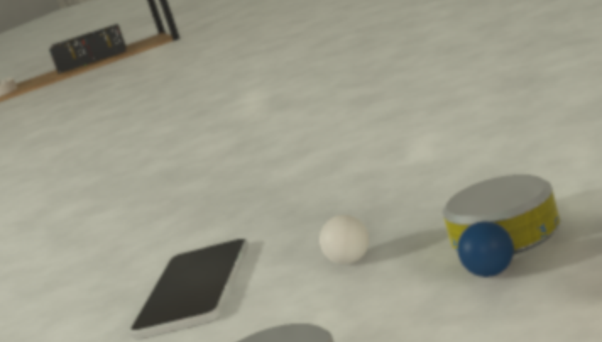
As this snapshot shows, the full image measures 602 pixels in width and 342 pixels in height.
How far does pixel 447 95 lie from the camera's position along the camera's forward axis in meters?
1.26

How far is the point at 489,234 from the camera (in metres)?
0.72

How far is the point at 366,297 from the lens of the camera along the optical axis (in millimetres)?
776

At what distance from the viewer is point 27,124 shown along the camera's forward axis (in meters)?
2.01

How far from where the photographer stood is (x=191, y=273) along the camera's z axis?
916mm

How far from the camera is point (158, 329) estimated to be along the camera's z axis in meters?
0.83
